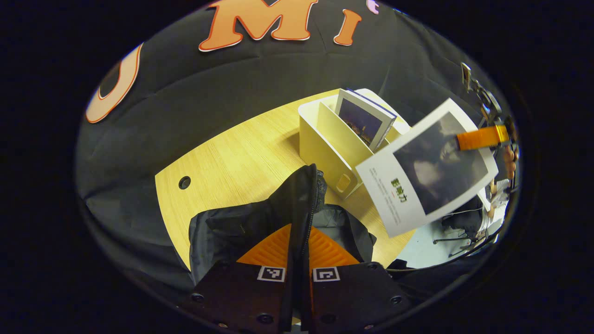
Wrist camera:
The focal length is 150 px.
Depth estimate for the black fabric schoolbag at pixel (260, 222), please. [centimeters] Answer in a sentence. In this image, the depth of the black fabric schoolbag at pixel (260, 222) is roughly 29.9 centimeters.
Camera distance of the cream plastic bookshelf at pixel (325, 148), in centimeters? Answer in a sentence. Measured from the camera, the cream plastic bookshelf at pixel (325, 148) is 32.1 centimeters away.
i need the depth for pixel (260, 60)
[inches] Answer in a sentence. Seen from the camera, pixel (260, 60) lies at a depth of 13.3 inches.
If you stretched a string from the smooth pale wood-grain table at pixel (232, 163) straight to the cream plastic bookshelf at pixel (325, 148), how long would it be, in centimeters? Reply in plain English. Straight-line distance, the smooth pale wood-grain table at pixel (232, 163) to the cream plastic bookshelf at pixel (325, 148): 30.4 centimeters.
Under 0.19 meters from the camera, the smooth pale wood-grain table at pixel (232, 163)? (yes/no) No.
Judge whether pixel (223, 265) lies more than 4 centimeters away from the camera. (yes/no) Yes.
